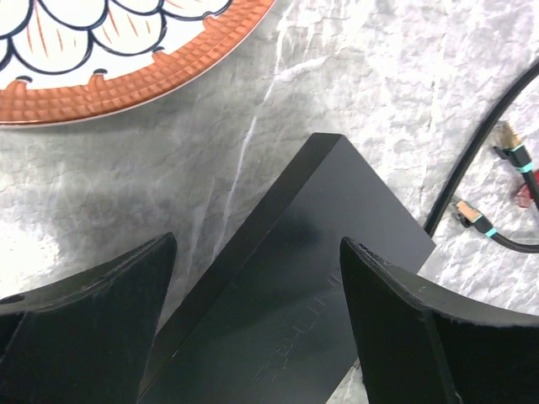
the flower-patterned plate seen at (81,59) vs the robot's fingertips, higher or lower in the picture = higher
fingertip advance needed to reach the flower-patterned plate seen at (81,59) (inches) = 0.8
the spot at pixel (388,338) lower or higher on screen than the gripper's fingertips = lower
